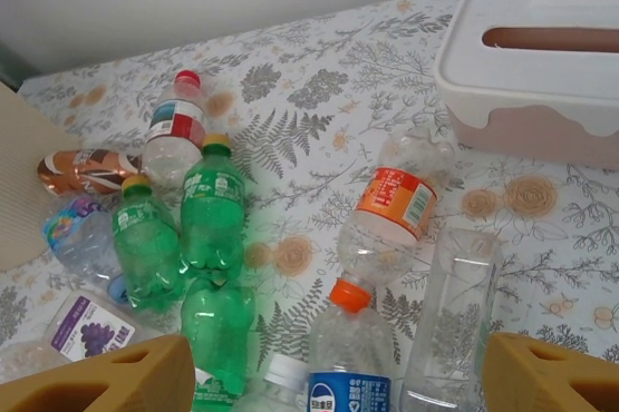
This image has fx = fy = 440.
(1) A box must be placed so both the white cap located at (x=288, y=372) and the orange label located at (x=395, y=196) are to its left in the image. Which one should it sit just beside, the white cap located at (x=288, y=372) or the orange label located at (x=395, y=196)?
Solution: the orange label
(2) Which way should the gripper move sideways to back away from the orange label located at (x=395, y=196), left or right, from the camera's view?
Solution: left
